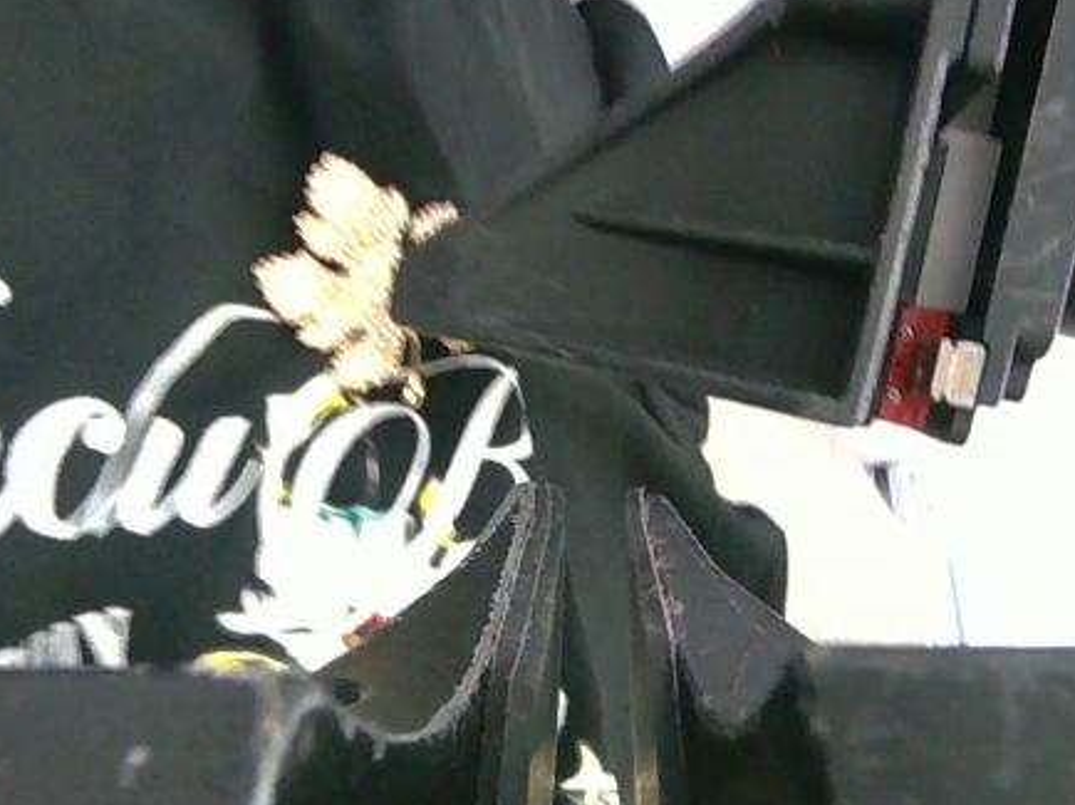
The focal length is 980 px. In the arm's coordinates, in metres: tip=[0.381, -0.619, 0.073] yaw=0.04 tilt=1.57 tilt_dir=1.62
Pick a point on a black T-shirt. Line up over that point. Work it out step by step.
Black T-shirt: at (117, 6)
Where the gripper would land: (590, 503)
Offset right in the image ≈ -0.081 m
Offset up in the image ≈ 0.064 m
Image right, in the arm's axes = (cos(yaw), sin(yaw)) = (cos(0.04), sin(0.04)) = (0.999, 0.040)
Image up, in the arm's axes = (-sin(yaw), cos(yaw)) = (-0.040, 0.999)
Move = offset right × image right + offset up × image up = -0.081 × (0.999, 0.040) + 0.064 × (-0.040, 0.999) = (-0.083, 0.061) m
New position = tip + move = (0.381, -0.619) + (-0.083, 0.061) = (0.298, -0.558) m
Length of the move = √((-0.083)² + 0.061²) = 0.103 m
Lined up already (within 0.02 m)? 0.103 ≥ 0.02, so no
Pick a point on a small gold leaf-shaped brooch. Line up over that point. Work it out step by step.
Small gold leaf-shaped brooch: at (330, 286)
Where the gripper would land: (590, 503)
Offset right in the image ≈ -0.029 m
Offset up in the image ≈ 0.045 m
Image right, in the arm's axes = (cos(yaw), sin(yaw)) = (cos(0.04), sin(0.04)) = (0.999, 0.040)
Image up, in the arm's axes = (-sin(yaw), cos(yaw)) = (-0.040, 0.999)
Move = offset right × image right + offset up × image up = -0.029 × (0.999, 0.040) + 0.045 × (-0.040, 0.999) = (-0.031, 0.044) m
New position = tip + move = (0.381, -0.619) + (-0.031, 0.044) = (0.350, -0.575) m
Length of the move = √((-0.031)² + 0.044²) = 0.054 m
Lined up already (within 0.02 m)? 0.054 ≥ 0.02, so no
